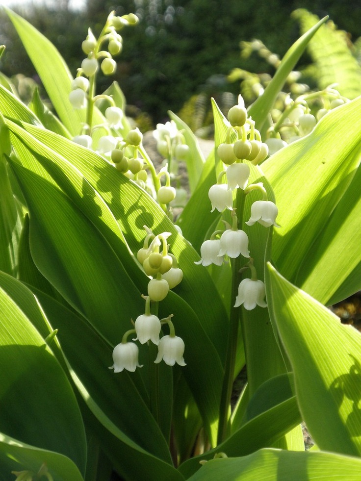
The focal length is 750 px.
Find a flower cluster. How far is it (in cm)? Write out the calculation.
Position in the image: (223, 200)
Endpoints: (238, 306), (241, 97)
Apparent size = √((241 − 238)² + (306 − 97)²) = 209 px
Actual size ≈ 5.3 cm
Distance from the camera = focal length × actual size / apparent size = 750 × 5.3 / 209 = 19.0 cm
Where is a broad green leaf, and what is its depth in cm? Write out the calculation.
Position in the image: (132, 220)
Endpoints: (9, 122), (215, 426)
Apparent size = √((215 − 9)² + (426 − 122)²) = 367 px
Actual size ≈ 10.3 cm
Distance from the camera = focal length × actual size / apparent size = 750 × 10.3 / 367 = 21.0 cm
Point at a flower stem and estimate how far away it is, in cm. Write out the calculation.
Position in the image: (231, 338)
Endpoints: (219, 443), (241, 190)
Apparent size = √((241 − 219)² + (443 − 190)²) = 254 px
Actual size ≈ 6.9 cm
Distance from the camera = focal length × actual size / apparent size = 750 × 6.9 / 254 = 20.4 cm
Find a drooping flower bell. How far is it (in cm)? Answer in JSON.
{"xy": [250, 294], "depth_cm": 19.2}
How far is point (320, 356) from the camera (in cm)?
17.2
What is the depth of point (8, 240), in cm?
23.0
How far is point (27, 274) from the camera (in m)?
0.23
